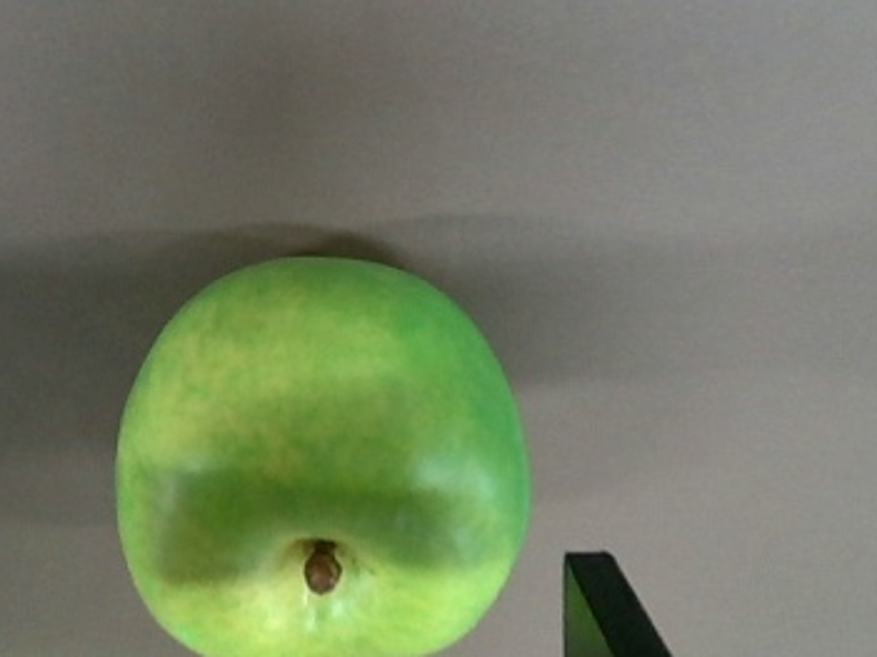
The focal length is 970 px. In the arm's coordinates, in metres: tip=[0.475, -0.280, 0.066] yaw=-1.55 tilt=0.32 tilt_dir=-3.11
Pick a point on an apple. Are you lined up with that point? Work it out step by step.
Apple: pixel (323, 478)
Where the gripper would land: (281, 539)
Error right in the image ≈ 0.008 m
Error up in the image ≈ 0.013 m
Image right, in the arm's axes = (cos(yaw), sin(yaw)) = (cos(-1.55), sin(-1.55)) = (0.021, -1.000)
Image up, in the arm's axes = (-sin(yaw), cos(yaw)) = (1.000, 0.021)
Move = error right · image right + error up · image up = 0.008 · (0.021, -1.000) + 0.013 · (1.000, 0.021) = (0.013, -0.008) m
New position = tip + move = (0.475, -0.280) + (0.013, -0.008) = (0.488, -0.288) m
Length of the move = √(0.013² + (-0.008)²) = 0.015 m
Lined up (within 0.02 m)? 0.015 < 0.02, so yes
